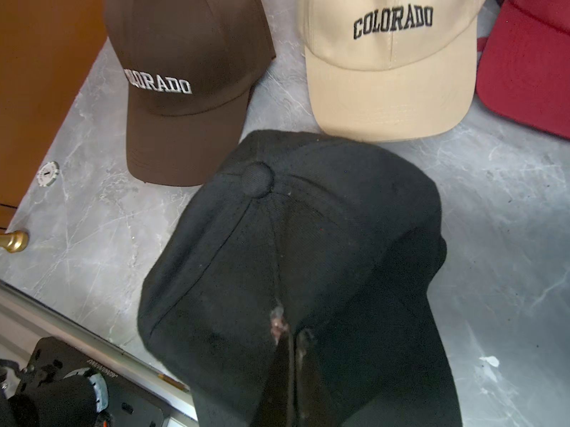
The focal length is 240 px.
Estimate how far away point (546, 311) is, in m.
0.200
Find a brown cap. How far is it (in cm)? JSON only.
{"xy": [194, 51], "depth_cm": 24.0}
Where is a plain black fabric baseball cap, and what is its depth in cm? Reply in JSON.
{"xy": [320, 191], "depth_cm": 10.6}
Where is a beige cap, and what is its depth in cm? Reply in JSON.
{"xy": [392, 54], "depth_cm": 24.0}
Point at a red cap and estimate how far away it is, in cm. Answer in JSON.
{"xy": [560, 77], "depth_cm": 20.8}
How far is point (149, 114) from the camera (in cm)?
28.8
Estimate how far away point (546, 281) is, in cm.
20.5
